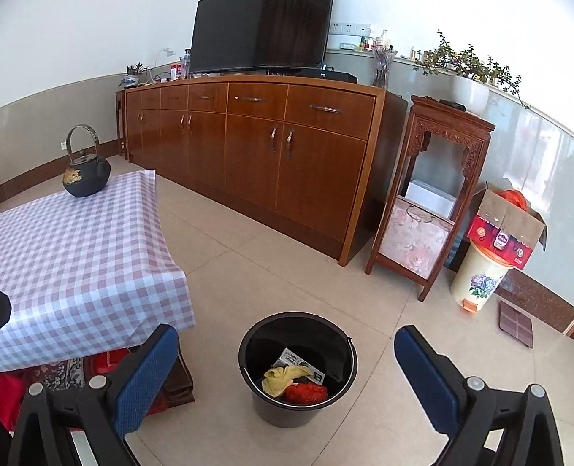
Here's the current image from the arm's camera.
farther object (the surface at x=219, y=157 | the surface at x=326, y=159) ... surface at x=219, y=157
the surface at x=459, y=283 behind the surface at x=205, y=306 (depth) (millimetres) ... 136
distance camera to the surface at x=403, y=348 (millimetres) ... 95
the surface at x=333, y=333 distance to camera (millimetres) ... 550
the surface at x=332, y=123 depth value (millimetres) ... 931
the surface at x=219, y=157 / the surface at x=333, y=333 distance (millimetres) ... 1167
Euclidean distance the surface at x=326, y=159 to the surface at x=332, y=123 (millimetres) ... 152
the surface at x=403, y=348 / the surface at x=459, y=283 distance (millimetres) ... 1182
